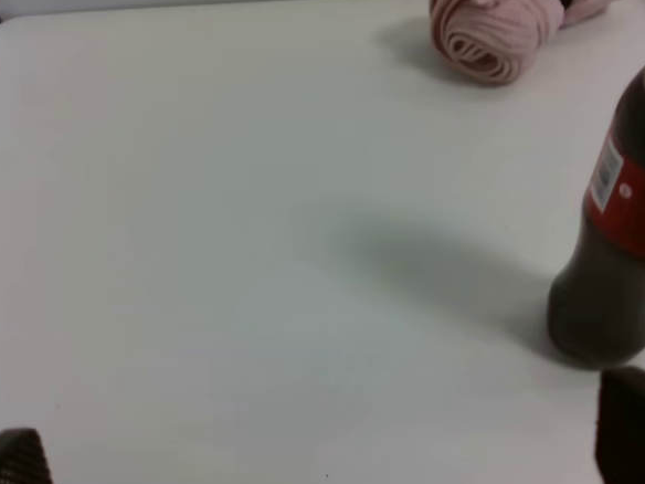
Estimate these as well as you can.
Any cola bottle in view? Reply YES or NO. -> YES
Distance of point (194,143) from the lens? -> about 55.8 cm
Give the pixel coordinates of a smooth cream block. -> not found
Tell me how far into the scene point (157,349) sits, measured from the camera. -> about 43.2 cm
